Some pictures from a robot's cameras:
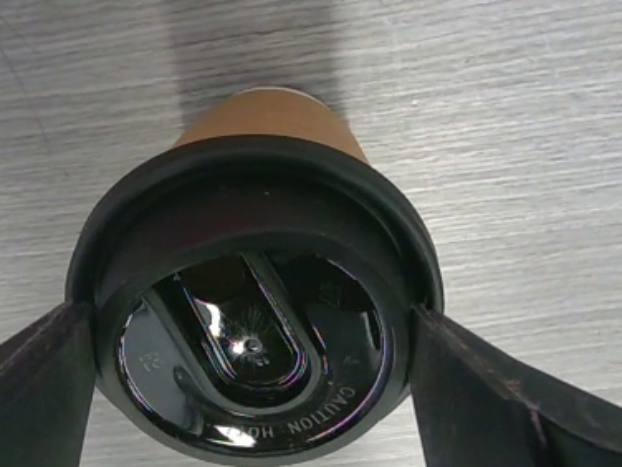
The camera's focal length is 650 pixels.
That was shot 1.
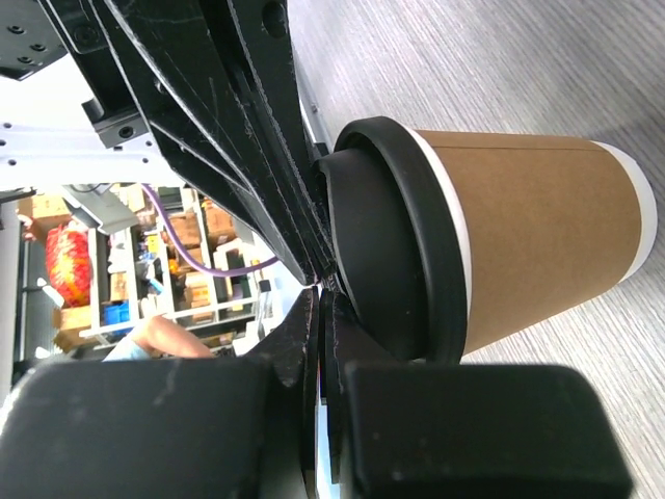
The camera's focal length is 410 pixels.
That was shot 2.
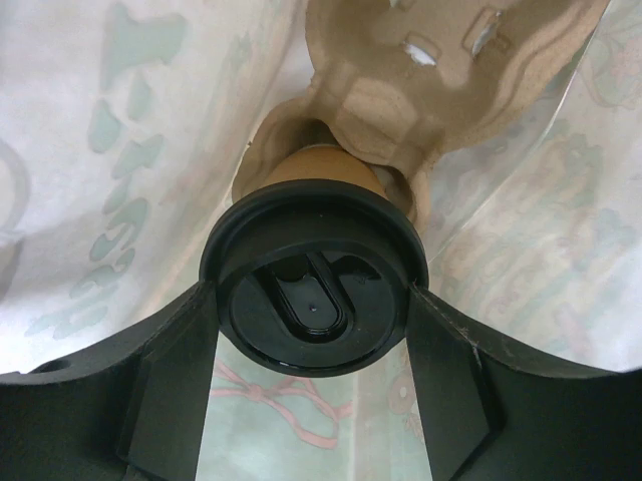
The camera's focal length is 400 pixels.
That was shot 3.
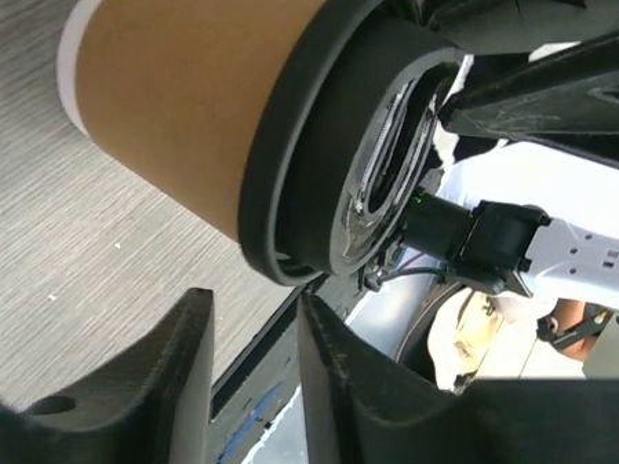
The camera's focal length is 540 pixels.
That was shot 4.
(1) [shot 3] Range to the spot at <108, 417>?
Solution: ~6.4 cm
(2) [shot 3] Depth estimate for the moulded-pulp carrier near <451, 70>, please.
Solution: ~18.3 cm
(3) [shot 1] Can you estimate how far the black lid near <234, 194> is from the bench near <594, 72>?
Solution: ~15.1 cm
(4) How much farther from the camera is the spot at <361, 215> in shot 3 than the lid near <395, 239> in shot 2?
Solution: 3.2 cm
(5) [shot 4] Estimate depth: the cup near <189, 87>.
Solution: ~13.1 cm
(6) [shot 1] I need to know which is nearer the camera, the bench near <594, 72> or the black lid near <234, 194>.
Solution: the black lid
